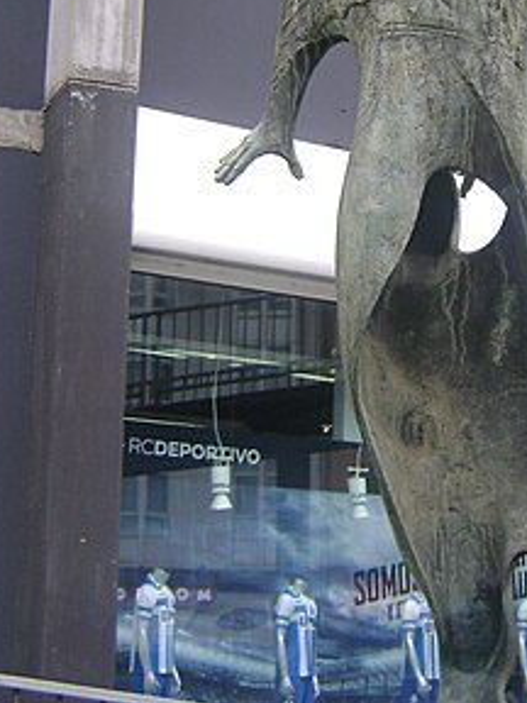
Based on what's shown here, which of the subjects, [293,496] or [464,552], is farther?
[293,496]

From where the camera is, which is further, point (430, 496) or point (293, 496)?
point (293, 496)

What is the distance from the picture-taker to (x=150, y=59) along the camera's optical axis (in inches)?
467

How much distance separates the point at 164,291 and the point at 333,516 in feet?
7.30

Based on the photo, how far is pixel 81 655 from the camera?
10.7 m

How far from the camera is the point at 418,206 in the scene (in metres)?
4.15

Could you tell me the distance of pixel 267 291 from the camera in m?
12.2

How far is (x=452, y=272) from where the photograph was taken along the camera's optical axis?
4.39m

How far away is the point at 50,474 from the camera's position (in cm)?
1082

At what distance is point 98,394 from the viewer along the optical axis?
36.2ft

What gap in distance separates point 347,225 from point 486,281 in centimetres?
44

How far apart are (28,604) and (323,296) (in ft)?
10.3

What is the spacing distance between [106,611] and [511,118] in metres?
7.24

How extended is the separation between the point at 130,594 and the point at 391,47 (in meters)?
8.15

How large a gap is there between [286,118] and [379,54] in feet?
1.81

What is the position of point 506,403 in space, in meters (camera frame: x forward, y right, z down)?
(4.29, 0.63, 0.14)

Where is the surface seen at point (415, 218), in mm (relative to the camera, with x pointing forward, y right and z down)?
(4183, 385, -336)

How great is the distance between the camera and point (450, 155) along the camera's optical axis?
13.8 feet

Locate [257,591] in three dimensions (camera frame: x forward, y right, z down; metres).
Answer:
(12.37, -0.04, 1.77)

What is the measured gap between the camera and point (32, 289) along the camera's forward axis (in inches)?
455

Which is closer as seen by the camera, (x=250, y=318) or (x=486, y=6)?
(x=486, y=6)
